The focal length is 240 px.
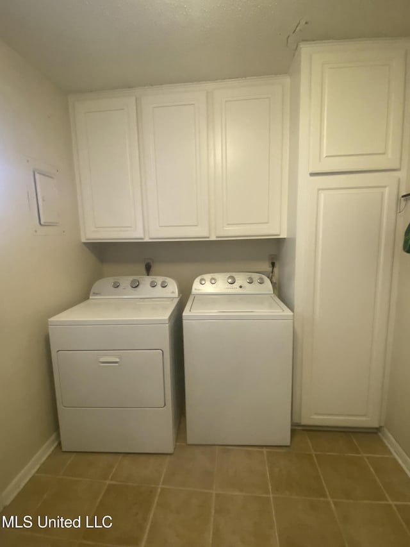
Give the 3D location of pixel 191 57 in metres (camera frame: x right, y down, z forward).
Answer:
(-0.08, -1.22, 1.37)

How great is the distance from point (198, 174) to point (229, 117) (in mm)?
407

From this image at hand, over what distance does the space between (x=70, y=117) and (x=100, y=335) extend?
153cm

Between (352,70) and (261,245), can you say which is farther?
(261,245)

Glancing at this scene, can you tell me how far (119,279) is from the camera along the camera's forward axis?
187 cm

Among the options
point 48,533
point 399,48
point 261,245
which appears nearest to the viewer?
point 48,533

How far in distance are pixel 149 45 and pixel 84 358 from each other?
5.70ft

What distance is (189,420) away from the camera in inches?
57.6

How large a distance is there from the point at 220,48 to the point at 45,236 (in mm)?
1462

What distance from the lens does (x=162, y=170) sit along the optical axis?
1695 mm

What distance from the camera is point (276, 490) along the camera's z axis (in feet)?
4.02

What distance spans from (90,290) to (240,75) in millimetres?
1861

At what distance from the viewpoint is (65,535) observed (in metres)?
1.06

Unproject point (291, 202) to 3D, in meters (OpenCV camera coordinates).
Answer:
(0.56, -0.45, 1.55)

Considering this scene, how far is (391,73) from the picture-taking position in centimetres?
128

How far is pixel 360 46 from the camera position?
1.28 metres

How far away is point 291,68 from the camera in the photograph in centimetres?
148

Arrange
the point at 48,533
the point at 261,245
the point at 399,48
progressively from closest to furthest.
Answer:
the point at 48,533
the point at 399,48
the point at 261,245

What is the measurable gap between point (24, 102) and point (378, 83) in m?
1.93

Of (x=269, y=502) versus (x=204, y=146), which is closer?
(x=269, y=502)

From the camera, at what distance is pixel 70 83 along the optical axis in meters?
1.57

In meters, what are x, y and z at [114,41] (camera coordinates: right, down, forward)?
(-0.47, -1.20, 1.25)

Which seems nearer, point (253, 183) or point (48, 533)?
point (48, 533)
